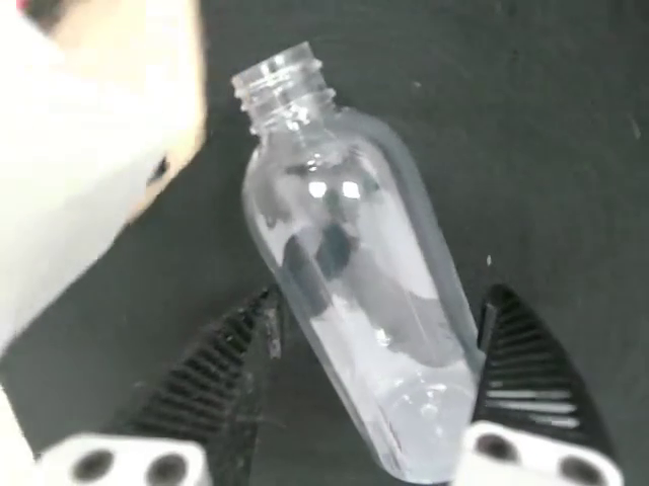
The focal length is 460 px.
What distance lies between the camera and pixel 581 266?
0.141m

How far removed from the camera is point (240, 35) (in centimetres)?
11.3

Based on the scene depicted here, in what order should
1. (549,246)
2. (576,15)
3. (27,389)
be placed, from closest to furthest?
(576,15)
(549,246)
(27,389)

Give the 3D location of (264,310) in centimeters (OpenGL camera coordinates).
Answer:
(-1.4, -1.9, -11.8)

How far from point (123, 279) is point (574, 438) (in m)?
0.127

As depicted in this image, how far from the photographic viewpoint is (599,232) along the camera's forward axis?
13.6cm

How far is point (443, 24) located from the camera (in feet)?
0.368

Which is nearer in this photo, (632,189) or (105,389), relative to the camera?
(632,189)

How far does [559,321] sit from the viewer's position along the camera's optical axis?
0.151m

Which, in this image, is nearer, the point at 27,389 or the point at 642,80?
the point at 642,80

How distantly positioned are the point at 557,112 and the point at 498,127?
1.5cm

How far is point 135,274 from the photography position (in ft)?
0.476

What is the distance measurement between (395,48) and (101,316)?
122 mm

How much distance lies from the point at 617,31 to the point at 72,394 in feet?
0.659

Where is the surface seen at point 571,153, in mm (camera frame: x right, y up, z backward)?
(68, 23, -125)

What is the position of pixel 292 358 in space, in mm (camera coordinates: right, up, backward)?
(-9, -42, -159)

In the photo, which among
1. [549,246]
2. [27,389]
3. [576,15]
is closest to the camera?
[576,15]

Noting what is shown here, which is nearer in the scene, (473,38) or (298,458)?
(473,38)

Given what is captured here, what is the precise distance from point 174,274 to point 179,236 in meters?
0.014

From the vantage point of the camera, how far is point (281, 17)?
112 mm

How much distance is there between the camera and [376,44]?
0.114 m

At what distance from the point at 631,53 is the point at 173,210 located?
0.127 m

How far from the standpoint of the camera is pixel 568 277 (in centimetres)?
14.3
